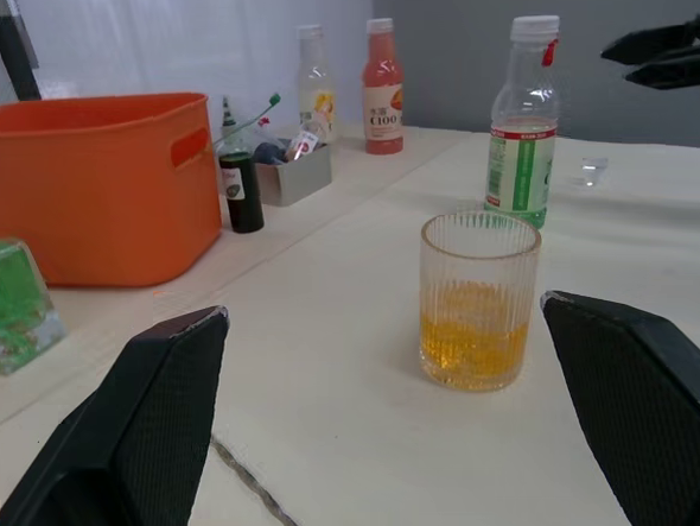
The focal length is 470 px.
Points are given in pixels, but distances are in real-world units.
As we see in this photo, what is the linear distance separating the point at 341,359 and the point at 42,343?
0.229m

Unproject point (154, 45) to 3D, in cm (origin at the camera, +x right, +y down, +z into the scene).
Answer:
(-35.7, -39.6, 84.4)

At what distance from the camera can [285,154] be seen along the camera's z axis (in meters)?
0.605

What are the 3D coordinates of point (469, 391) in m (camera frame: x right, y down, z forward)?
(0.073, 0.079, 0.285)

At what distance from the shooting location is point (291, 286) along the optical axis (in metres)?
0.414

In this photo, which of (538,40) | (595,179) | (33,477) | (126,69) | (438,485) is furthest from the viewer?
(126,69)

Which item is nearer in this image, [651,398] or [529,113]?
[651,398]

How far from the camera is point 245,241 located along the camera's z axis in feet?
1.654

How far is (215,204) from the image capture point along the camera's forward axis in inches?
19.26

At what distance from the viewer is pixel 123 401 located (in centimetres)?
6.2

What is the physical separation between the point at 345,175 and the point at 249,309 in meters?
0.342

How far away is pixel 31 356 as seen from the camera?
1.108 feet

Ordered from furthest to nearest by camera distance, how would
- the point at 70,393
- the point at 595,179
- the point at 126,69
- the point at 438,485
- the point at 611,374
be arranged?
the point at 126,69
the point at 595,179
the point at 70,393
the point at 438,485
the point at 611,374

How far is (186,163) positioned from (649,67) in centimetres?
39.3

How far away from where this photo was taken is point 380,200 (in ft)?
1.920

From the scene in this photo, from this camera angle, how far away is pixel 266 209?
58.1cm

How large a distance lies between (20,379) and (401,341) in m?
0.272

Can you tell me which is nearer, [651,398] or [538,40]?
[651,398]

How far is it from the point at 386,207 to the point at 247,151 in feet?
0.572

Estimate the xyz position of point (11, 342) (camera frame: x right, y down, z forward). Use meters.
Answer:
(-0.242, 0.057, 0.324)

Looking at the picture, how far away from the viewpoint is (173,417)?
0.070 meters

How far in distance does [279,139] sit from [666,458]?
0.614 m

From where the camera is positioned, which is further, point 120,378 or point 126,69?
point 126,69
